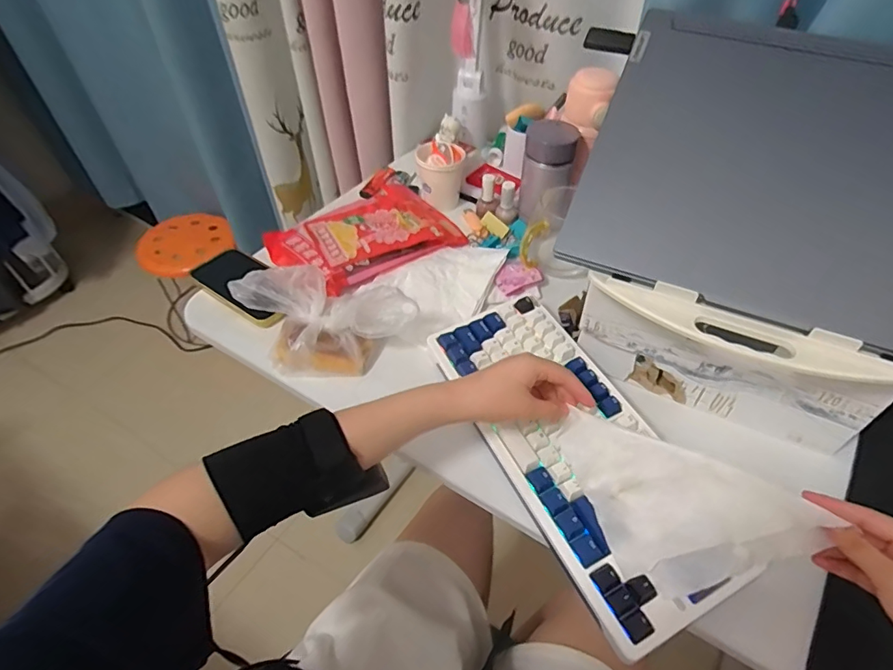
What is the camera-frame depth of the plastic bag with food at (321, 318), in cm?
54.2
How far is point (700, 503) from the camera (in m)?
0.368
